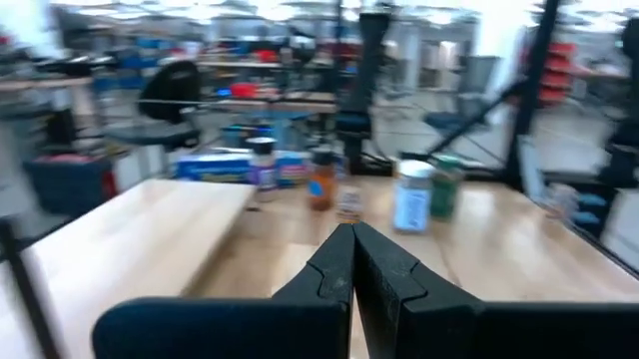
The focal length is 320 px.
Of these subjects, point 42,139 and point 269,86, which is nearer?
point 269,86

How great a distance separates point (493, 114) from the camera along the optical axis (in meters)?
0.703

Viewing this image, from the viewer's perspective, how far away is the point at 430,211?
543 millimetres

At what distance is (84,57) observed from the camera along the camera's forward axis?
331.3cm

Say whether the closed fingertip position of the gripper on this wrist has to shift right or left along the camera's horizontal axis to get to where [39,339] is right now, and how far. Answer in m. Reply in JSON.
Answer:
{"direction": "left", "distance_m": 0.145}

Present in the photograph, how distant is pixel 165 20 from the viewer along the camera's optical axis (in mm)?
3426

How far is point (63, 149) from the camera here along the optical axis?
9.157 feet

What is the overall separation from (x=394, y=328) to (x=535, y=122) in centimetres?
78.1

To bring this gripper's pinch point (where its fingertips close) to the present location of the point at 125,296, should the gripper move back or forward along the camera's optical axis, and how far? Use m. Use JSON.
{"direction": "forward", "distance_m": 0.172}

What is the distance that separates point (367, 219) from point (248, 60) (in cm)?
318.9

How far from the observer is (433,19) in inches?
134.44

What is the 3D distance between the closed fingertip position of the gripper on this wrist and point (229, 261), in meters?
0.338

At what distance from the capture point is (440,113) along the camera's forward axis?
3389mm

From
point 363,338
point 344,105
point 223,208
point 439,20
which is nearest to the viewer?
point 363,338

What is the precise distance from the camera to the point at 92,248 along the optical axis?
34.8cm

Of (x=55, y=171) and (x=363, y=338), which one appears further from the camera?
(x=55, y=171)

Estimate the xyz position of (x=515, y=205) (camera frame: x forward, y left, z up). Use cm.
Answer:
(61.2, -36.9, -4.5)

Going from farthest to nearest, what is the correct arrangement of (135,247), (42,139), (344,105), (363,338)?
(42,139)
(344,105)
(135,247)
(363,338)

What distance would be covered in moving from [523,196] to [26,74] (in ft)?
13.202

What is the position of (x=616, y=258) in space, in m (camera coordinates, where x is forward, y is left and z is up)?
(0.442, -0.406, -0.106)

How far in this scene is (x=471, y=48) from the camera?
3461 millimetres

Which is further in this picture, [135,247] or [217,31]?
[217,31]

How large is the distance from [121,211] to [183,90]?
1291 mm

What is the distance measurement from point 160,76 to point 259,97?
3.119 feet

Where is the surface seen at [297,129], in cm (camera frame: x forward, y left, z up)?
(251.4, 19.3, 41.2)

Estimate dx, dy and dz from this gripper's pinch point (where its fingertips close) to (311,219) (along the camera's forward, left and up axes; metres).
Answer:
(0.420, 0.028, -0.042)

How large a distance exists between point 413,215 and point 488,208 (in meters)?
0.206
